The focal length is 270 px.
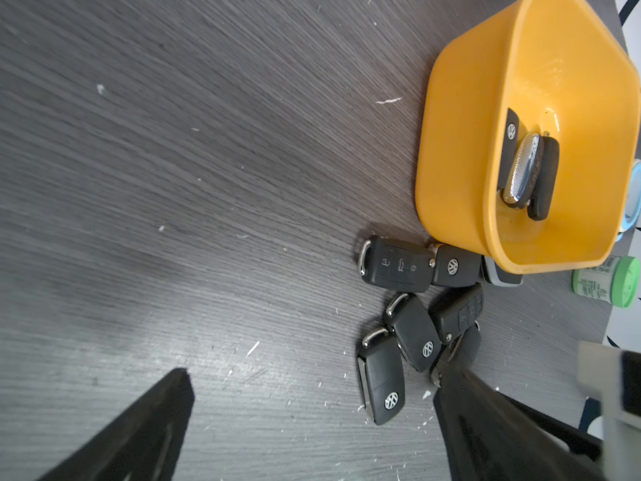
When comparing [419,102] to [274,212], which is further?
[419,102]

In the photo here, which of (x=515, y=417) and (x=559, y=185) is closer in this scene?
(x=515, y=417)

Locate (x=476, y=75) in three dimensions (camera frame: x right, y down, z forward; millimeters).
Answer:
(92, -91, 158)

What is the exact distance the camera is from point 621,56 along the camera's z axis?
220mm

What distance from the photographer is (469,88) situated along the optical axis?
0.531ft

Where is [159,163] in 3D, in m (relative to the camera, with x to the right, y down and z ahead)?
(-0.075, -0.034, 0.122)

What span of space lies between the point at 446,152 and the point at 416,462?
0.872 feet

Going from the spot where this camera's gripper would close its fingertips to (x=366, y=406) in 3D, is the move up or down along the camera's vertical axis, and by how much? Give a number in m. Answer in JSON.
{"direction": "down", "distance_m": 0.069}

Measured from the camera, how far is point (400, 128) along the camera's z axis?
195mm

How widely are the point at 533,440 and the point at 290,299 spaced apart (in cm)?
12.4

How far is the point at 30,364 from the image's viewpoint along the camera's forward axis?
109mm

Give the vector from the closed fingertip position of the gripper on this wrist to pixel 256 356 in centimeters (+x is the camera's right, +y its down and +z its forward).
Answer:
(-3.6, 1.7, 6.5)

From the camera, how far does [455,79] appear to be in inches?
6.78

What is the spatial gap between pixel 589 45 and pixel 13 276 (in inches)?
14.90

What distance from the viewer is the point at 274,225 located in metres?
0.156

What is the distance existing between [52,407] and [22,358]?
24mm

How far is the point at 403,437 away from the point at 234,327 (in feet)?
0.644

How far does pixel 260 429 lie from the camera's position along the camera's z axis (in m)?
0.170

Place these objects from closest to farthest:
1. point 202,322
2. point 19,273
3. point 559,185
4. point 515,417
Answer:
1. point 515,417
2. point 19,273
3. point 202,322
4. point 559,185

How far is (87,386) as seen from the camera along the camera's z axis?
0.120 m

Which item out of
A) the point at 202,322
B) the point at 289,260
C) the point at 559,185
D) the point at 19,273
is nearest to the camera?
the point at 19,273

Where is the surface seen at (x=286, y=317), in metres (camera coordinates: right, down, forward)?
(-0.021, 0.044, 0.168)

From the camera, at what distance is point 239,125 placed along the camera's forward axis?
0.453 feet

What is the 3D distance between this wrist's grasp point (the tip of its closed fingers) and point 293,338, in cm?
7.9

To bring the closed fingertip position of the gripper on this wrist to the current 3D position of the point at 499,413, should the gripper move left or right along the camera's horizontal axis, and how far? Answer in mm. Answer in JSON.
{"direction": "right", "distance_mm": 50}

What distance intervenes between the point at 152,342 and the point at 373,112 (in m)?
0.182

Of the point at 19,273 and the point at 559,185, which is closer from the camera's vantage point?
the point at 19,273
